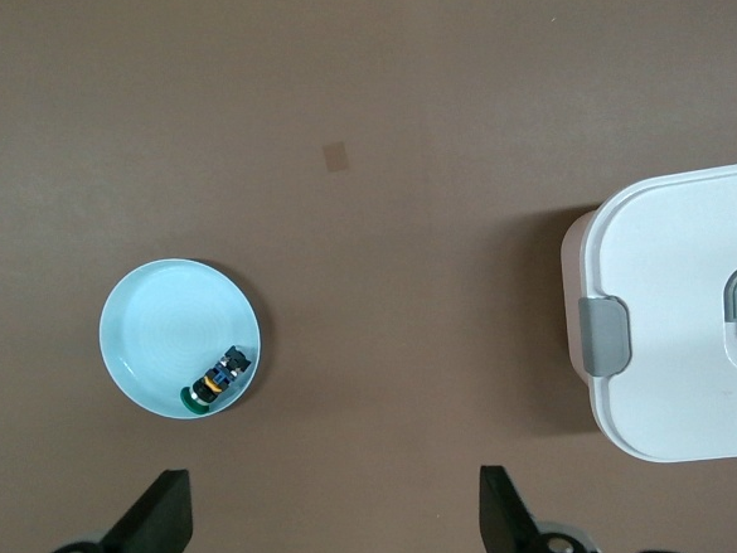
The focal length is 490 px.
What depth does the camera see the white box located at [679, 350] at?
383 mm.
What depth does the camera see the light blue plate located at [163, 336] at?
564 mm.
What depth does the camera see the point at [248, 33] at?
526 mm.
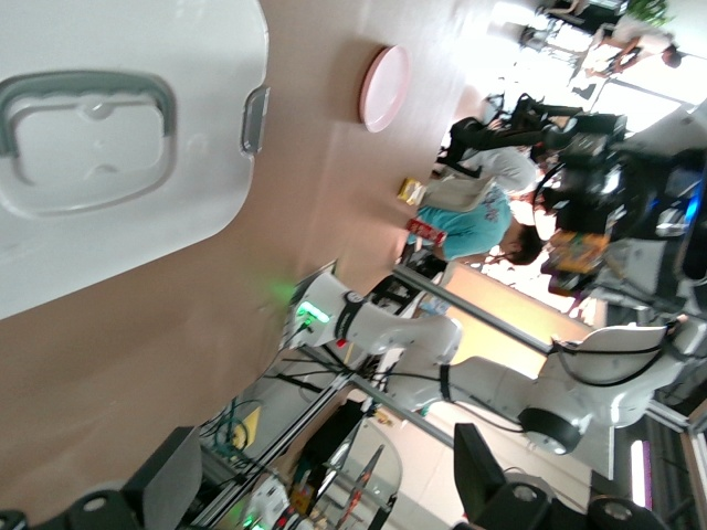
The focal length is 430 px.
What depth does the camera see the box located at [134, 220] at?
348 mm.
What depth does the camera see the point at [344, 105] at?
816 mm.
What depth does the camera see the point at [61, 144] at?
274 mm.
